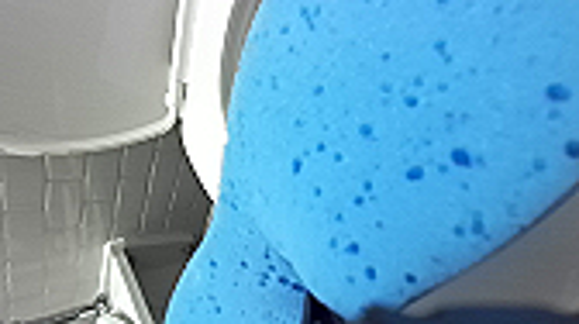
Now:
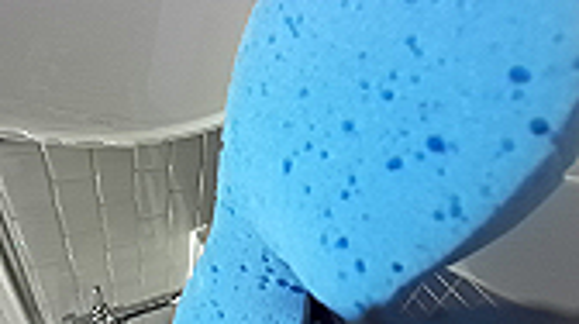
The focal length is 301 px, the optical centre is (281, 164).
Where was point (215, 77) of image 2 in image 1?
[125, 102]
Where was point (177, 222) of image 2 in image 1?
[91, 234]
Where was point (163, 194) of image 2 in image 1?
[78, 205]
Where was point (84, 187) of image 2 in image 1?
out of view
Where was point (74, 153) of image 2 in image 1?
out of view
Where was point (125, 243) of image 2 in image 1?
[29, 254]
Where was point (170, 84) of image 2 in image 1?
[81, 105]
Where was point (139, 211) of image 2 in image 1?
[49, 222]
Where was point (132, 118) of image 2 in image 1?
[41, 132]
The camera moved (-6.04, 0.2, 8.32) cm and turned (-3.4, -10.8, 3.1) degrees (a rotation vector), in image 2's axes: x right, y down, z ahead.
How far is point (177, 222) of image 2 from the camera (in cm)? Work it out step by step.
Same point in image 1: (91, 234)
Lens distortion: small
Without the rotation = (91, 234) rotated by (3.4, 10.8, -3.1) degrees = (167, 218)
Parallax in x = 167 - 177 = -10 px
Pixels from centre = 167 - 281 = -114 px
Depth = (focal length * move right - pixels from centre * move ahead) / parallax = (301 * (-6.04) - (-114) * 8.32) / (-10) = (-1818.04 - (-948.48)) / (-10) = -869.56 / (-10) = 87.0 cm
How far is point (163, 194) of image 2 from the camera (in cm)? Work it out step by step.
Same point in image 1: (78, 205)
Lens distortion: small
Without the rotation = (78, 205) rotated by (3.4, 10.8, -3.1) degrees = (155, 192)
Parallax in x = 155 - 163 = -8 px, too small to triangulate
Depth by eye ≈ 78.4 cm
